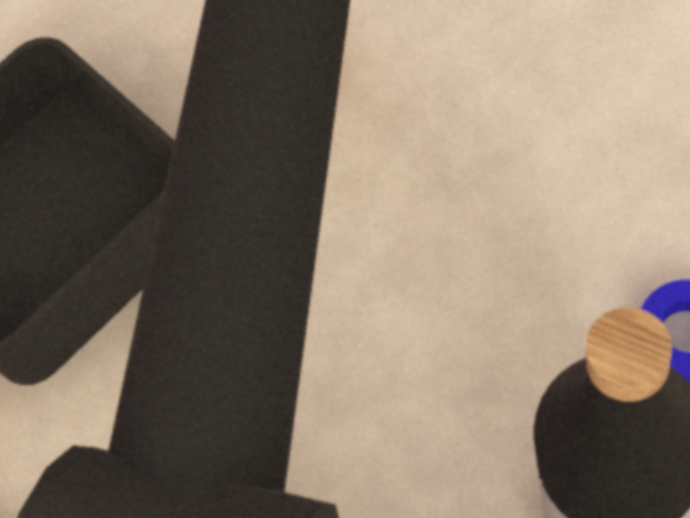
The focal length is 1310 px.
Q1. Who's closer to the camera, the bin seen at (x=24, y=209) or the bottle seen at (x=620, y=455)?
(A) the bin
(B) the bottle
A1. (B) the bottle

Q2. How much distance separates the camera from the point at (x=613, y=469)?
(A) 54.0cm
(B) 105.8cm
A2. (A) 54.0cm

Q3. Give me the depth of the point at (x=91, y=308).
(A) 671.3cm
(B) 165.4cm
(C) 82.1cm
(D) 333.2cm
A3. (C) 82.1cm

Q4. Estimate depth: the point at (x=239, y=92).
(A) 44.7cm
(B) 86.4cm
A4. (A) 44.7cm

